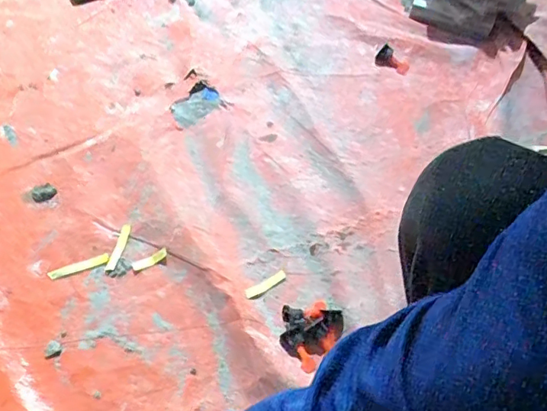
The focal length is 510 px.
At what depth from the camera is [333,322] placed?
0.658 meters

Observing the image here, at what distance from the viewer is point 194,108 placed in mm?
860

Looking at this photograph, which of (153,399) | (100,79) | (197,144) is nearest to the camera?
(153,399)

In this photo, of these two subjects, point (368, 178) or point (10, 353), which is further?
point (368, 178)

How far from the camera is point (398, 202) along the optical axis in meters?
0.740

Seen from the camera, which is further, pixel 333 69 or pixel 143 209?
pixel 333 69

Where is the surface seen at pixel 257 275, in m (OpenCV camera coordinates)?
(-0.022, 0.097, 0.707)

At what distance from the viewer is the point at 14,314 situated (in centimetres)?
69.4

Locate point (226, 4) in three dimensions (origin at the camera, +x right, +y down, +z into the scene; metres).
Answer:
(-0.094, -0.406, 1.029)

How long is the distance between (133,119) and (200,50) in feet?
0.610

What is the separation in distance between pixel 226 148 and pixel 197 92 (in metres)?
0.133

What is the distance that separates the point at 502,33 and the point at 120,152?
654 millimetres

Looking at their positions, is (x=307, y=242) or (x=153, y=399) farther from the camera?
(x=307, y=242)

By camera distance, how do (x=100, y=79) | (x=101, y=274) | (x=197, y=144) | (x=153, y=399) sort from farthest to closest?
(x=100, y=79) > (x=197, y=144) > (x=101, y=274) > (x=153, y=399)

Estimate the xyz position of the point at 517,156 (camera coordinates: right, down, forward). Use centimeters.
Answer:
(14.8, -3.0, 30.8)

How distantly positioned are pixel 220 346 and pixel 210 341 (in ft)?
0.048

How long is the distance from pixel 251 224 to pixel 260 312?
0.443ft

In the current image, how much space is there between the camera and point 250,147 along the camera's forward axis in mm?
820

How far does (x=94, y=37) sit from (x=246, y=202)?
0.488 meters

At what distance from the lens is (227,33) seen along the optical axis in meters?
0.969

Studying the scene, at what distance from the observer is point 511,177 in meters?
0.318

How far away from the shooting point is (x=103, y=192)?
0.783 metres

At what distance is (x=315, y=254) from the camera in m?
0.710
